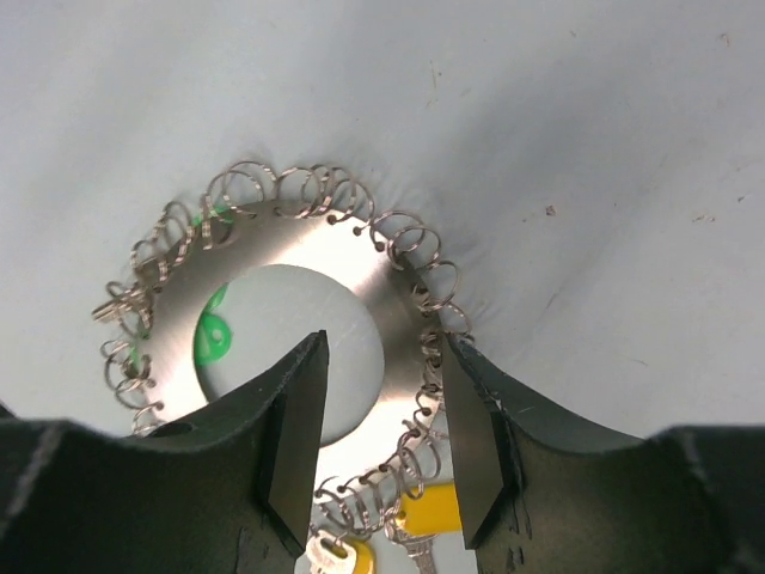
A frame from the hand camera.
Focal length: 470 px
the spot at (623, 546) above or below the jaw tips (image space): Below.
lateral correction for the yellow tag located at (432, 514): Right.
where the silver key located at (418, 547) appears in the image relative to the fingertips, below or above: Below.
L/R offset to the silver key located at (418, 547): Right 0.6 inches.
